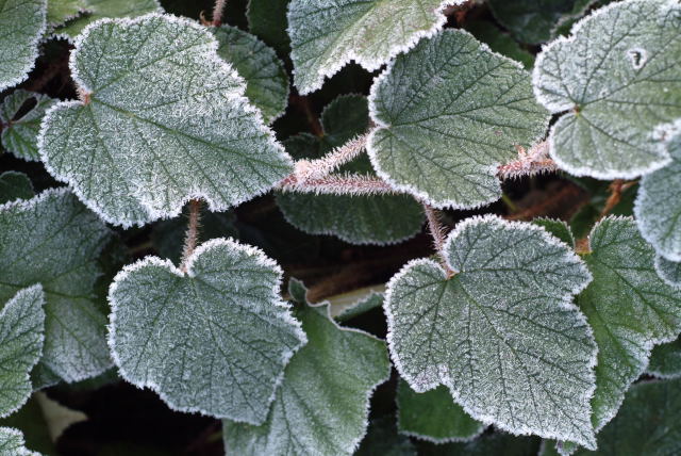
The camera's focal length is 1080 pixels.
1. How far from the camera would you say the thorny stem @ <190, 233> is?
about 32.4cm
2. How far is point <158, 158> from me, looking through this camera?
about 30.2cm
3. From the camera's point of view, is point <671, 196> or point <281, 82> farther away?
point <281, 82>
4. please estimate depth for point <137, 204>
about 30.0cm
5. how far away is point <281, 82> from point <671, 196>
about 12.5cm
